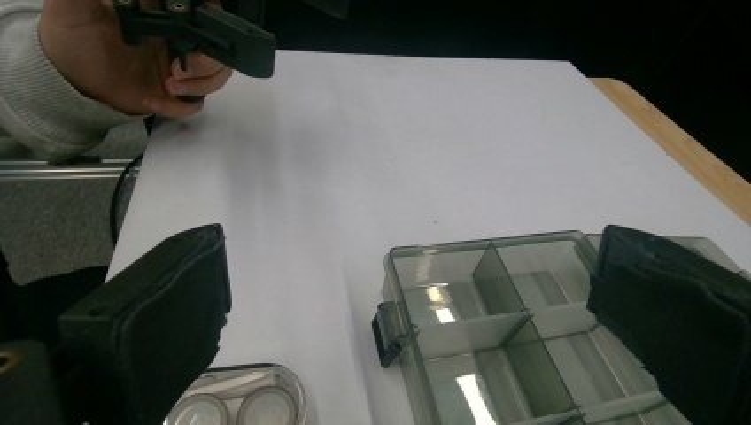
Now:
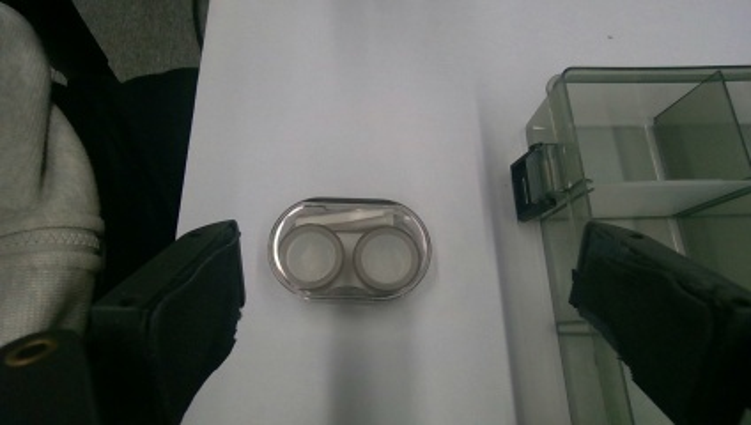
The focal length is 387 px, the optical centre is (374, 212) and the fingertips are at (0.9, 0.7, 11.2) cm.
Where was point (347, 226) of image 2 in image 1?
[233, 391]
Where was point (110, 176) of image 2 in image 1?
out of view
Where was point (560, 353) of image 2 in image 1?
out of view
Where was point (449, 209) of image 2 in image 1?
[324, 364]
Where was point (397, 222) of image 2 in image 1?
[277, 381]
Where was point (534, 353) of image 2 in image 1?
out of view
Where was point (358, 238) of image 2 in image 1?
[242, 401]
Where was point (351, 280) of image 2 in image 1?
out of view
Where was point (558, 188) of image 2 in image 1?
[400, 335]
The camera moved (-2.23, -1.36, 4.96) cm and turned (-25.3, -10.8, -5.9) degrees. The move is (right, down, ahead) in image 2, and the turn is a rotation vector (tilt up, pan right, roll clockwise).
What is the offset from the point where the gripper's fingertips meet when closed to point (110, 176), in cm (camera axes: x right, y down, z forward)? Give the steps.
Same point in image 1: out of view, so can't triangulate
Estimated depth ~ 25.1 cm
Right of the camera ~ -17.3 cm
Down from the camera ~ -2.4 cm
From the fingertips = (right, down, depth) - fingertips = (-17.3, -2.4, 25.1) - (0.9, 0.7, 11.2) = (-18.2, -3.1, 13.9) cm
If I closed now, would that point be between the fingertips? no
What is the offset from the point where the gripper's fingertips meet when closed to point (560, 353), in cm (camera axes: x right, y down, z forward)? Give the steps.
Same point in image 1: out of view, so can't triangulate
Estimated depth ~ 15.9 cm
Right of the camera = (x - centre x) * depth / focal length = (560 - 374) * 15.9 / 387 = 7.6 cm
Down from the camera = (y - centre y) * depth / focal length = (353 - 212) * 15.9 / 387 = 5.8 cm
From the fingertips = (right, down, depth) - fingertips = (7.6, 5.8, 15.9) - (0.9, 0.7, 11.2) = (6.7, 5.1, 4.7) cm
If I closed now, would that point be between the fingertips? no
